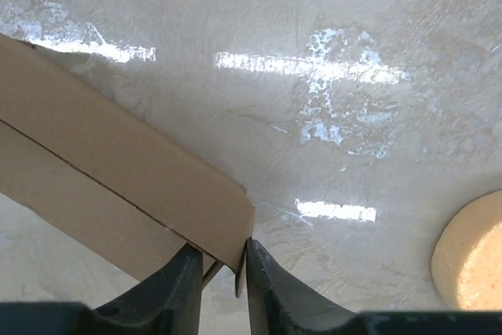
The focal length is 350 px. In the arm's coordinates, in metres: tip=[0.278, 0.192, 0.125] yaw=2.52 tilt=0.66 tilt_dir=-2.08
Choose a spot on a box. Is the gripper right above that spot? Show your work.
Box: at (21, 124)
Going straight down, the gripper lands at: (222, 246)
Gap right in the image ≈ -0.073 m
Gap up in the image ≈ 0.051 m
Image right, in the arm's axes = (cos(yaw), sin(yaw)) = (cos(2.52), sin(2.52)) = (-0.813, 0.582)
Image up, in the arm's axes = (-sin(yaw), cos(yaw)) = (-0.582, -0.813)
Move = gap right × image right + gap up × image up = -0.073 × (-0.813, 0.582) + 0.051 × (-0.582, -0.813) = (0.030, -0.084) m
New position = tip + move = (0.278, 0.192) + (0.030, -0.084) = (0.308, 0.108) m
Length of the move = √(0.030² + (-0.084)²) = 0.089 m
Lined up (within 0.02 m)? 0.089 ≥ 0.02, so no
